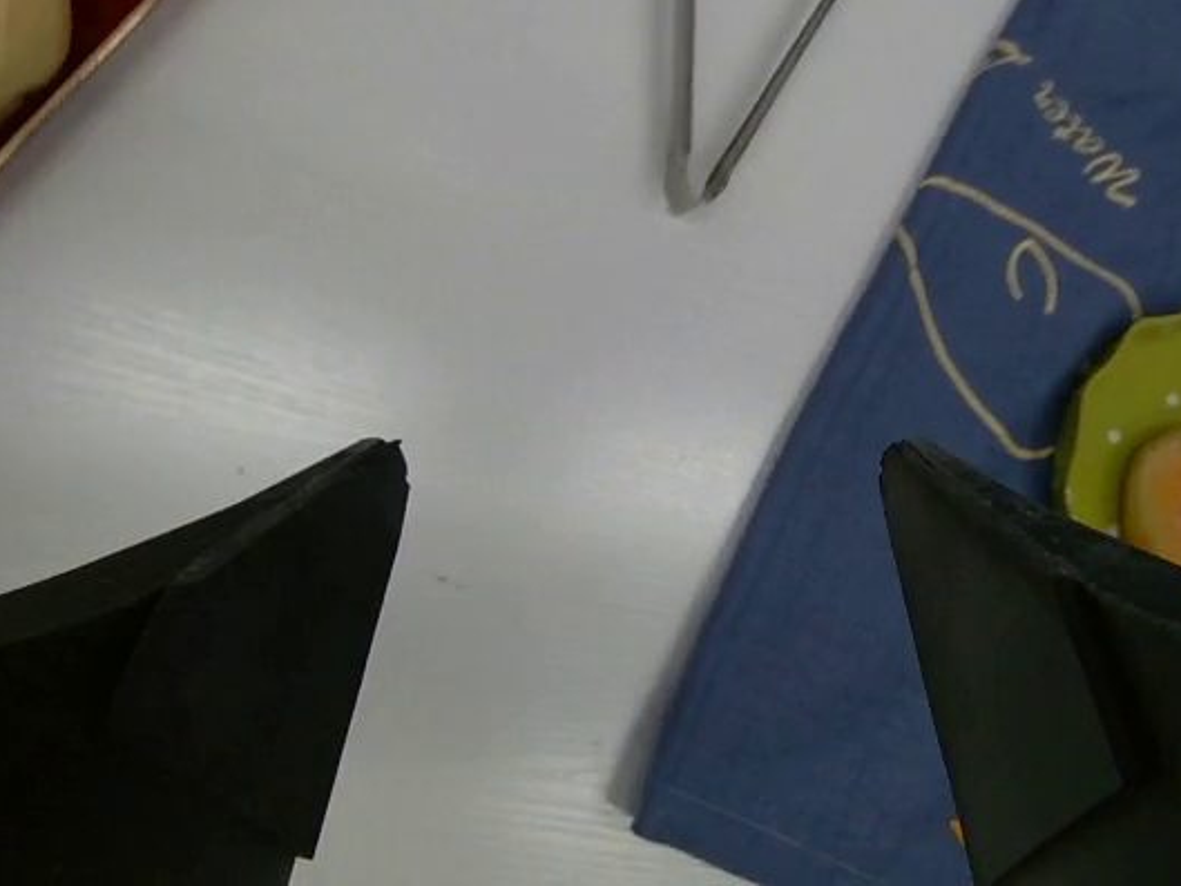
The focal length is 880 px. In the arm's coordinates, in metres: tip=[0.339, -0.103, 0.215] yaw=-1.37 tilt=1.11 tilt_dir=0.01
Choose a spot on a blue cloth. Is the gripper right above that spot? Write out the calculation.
Blue cloth: pixel (795, 773)
Going straight down, the gripper lands at: (473, 497)
Offset right in the picture ≈ 0.134 m
Offset up in the picture ≈ -0.111 m
Picture right, in the arm's axes = (cos(yaw), sin(yaw)) = (cos(-1.37), sin(-1.37)) = (0.199, -0.980)
Picture up, in the arm's axes = (-sin(yaw), cos(yaw)) = (0.980, 0.199)
Move = offset right · picture right + offset up · picture up = 0.134 · (0.199, -0.980) + (-0.111) · (0.980, 0.199) = (-0.082, -0.153) m
Goal = tip + move = (0.339, -0.103) + (-0.082, -0.153) = (0.257, -0.256) m
Length of the move = √((-0.082)² + (-0.153)²) = 0.174 m
Lined up (within 0.02 m)? 0.174 ≥ 0.02, so no
